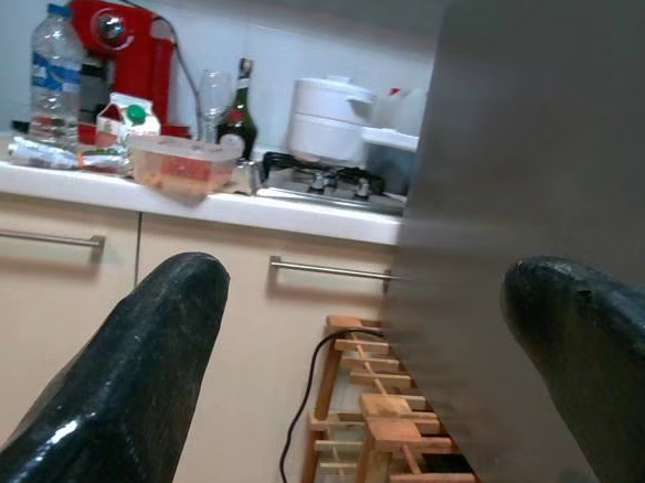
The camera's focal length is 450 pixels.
i need the depth for the red appliance at [125, 53]

85.5 centimetres.

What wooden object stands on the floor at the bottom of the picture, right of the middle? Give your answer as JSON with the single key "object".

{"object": "wooden rack"}

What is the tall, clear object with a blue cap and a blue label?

A plastic water bottle

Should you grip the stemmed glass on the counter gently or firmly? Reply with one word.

Gently

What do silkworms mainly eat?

Mulberry leaves

What is the direct line distance between the white pot at [331, 114] and pixel [298, 165]?

14.4 centimetres.

